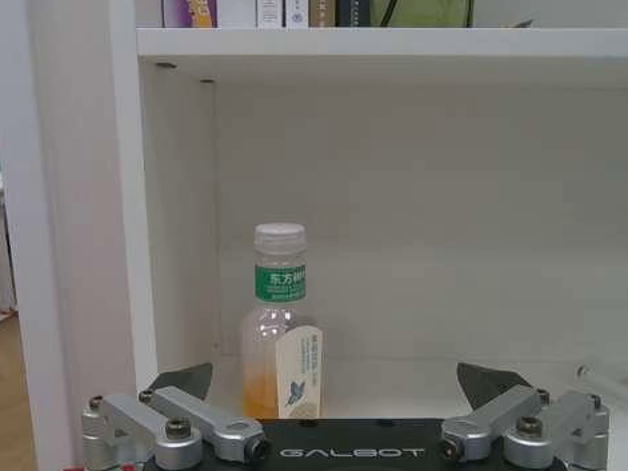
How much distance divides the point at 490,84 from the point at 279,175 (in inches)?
9.68

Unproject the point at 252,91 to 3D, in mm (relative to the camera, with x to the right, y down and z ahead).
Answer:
(-69, -160, 588)

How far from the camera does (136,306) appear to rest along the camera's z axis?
0.391 metres

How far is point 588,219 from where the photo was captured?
23.97 inches

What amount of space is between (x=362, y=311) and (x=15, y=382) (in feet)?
6.612

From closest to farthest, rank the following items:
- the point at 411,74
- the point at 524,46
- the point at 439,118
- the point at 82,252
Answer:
the point at 524,46 < the point at 411,74 < the point at 439,118 < the point at 82,252

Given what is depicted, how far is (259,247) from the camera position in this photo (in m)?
0.405

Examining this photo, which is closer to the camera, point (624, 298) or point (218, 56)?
point (218, 56)

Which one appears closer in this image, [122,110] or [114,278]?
[122,110]

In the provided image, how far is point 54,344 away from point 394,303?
0.432 meters

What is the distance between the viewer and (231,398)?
0.545 m

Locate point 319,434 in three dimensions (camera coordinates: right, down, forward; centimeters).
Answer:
(0.1, 5.4, 14.0)

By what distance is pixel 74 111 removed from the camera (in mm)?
612

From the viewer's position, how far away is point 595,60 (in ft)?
1.206

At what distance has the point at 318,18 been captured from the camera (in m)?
0.399

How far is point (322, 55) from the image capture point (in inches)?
14.21

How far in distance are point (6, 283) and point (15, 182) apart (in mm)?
2552

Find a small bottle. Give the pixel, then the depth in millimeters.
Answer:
(276, 322), 406 millimeters
